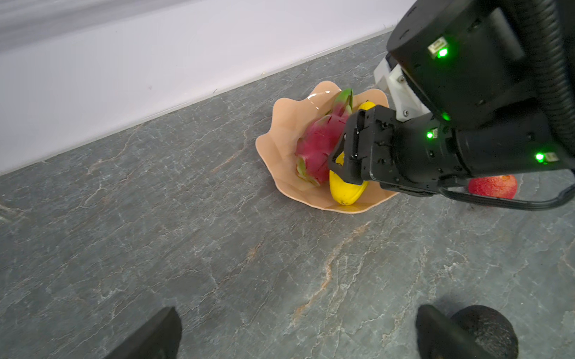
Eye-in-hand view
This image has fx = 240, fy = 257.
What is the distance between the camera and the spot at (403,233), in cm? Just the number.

35

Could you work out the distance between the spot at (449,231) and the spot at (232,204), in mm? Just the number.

338

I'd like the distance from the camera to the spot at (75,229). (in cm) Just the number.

40

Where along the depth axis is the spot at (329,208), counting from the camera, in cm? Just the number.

32

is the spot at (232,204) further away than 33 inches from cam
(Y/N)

N

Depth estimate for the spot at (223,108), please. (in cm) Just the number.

53

